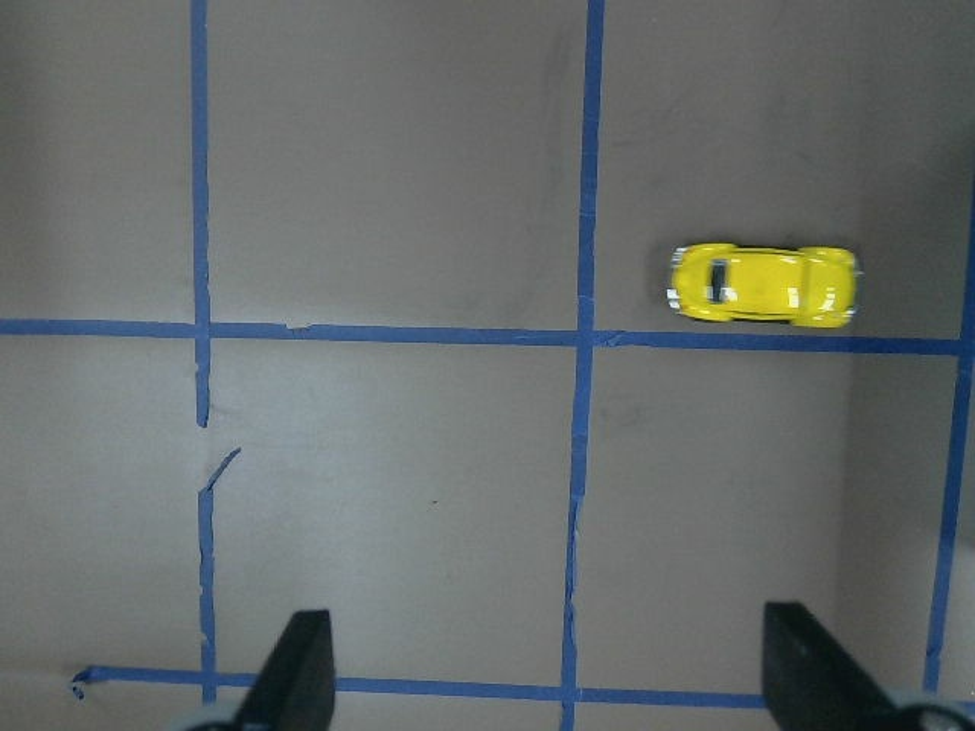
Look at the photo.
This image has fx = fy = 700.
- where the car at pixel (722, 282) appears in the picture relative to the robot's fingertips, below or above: above
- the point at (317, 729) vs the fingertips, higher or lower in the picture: lower
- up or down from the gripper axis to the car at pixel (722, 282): up
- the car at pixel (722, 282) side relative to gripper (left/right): right
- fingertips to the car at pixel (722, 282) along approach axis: 0.271 metres
